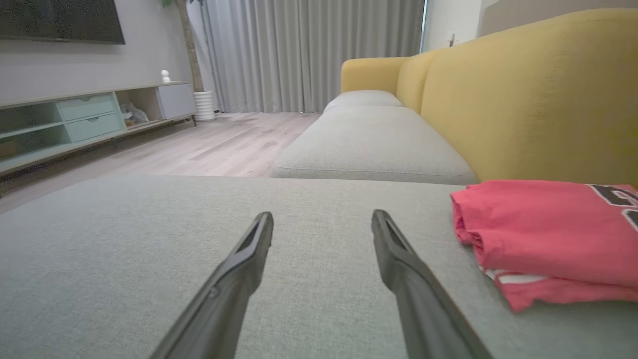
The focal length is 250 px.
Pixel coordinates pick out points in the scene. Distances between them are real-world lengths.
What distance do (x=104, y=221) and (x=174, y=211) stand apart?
0.097 m

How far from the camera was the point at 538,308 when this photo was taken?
0.201 meters

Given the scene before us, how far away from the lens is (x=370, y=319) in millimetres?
198

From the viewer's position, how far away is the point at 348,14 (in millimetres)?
3022

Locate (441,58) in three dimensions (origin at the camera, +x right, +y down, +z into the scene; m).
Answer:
(0.572, -0.661, 1.135)

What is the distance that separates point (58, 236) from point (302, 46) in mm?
3633

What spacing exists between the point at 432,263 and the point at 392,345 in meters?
0.101

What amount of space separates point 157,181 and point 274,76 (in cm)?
351.1

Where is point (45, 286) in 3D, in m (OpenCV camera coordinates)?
(-0.283, 0.090, 0.238)

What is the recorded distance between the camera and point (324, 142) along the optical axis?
2.448ft

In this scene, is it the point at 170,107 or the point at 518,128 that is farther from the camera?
the point at 170,107

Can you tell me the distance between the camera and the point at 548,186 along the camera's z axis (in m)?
0.271

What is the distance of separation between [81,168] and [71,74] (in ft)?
2.763

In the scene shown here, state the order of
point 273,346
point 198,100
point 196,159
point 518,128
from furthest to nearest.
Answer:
point 198,100, point 196,159, point 518,128, point 273,346

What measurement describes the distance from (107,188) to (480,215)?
0.616 meters

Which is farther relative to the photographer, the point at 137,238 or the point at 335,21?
the point at 335,21

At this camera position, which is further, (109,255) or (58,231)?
(58,231)

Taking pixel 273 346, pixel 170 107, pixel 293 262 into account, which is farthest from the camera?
pixel 170 107

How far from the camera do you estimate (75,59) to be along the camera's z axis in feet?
6.137

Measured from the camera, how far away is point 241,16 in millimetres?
3250

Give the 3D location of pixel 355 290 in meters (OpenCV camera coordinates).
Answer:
(0.032, 0.083, 0.221)

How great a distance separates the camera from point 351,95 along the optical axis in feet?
6.973

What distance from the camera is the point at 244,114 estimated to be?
363.4cm
